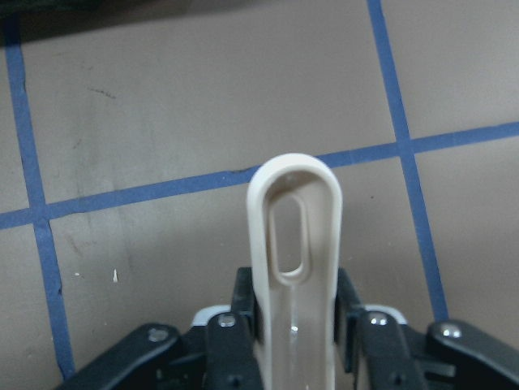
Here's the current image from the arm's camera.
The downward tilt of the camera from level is 85°.
